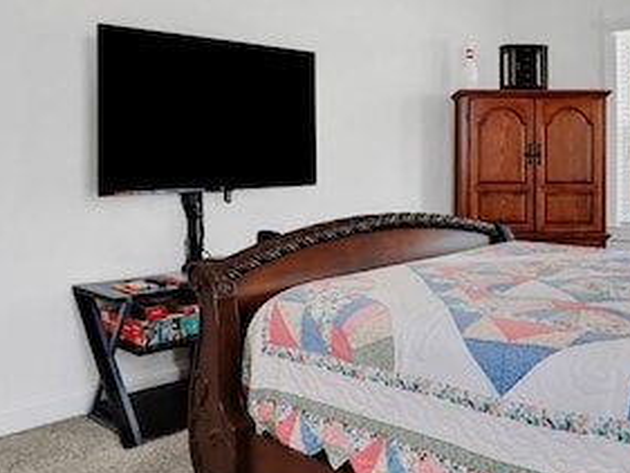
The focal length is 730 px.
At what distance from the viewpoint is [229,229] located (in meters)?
3.75

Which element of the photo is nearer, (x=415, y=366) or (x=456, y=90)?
(x=415, y=366)

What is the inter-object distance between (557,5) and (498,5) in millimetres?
452

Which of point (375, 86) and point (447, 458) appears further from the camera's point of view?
point (375, 86)

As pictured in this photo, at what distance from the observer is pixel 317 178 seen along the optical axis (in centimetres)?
404

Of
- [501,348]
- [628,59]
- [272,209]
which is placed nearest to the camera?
[501,348]

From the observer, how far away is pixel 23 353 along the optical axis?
3.14 m

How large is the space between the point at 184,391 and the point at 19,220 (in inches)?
39.2

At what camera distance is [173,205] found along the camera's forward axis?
11.6 ft

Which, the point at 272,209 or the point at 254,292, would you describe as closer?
the point at 254,292

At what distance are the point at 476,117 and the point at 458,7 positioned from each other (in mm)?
928

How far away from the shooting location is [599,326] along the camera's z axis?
1573 mm

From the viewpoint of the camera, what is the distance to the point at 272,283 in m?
2.14

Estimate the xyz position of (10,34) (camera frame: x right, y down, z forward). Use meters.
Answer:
(-1.21, -0.81, 2.95)

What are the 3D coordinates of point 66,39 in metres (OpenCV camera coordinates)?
(-1.04, -0.84, 3.10)

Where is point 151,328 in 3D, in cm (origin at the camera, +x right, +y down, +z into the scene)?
(-62, 34, 295)

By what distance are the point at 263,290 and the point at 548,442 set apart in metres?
0.94

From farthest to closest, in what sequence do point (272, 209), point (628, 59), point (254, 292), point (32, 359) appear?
point (628, 59), point (272, 209), point (32, 359), point (254, 292)

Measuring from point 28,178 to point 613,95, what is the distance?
359cm

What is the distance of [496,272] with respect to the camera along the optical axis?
2204 mm

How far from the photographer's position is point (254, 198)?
3821 millimetres

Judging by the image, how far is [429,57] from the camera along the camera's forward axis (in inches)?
186

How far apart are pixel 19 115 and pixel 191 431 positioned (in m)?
1.56
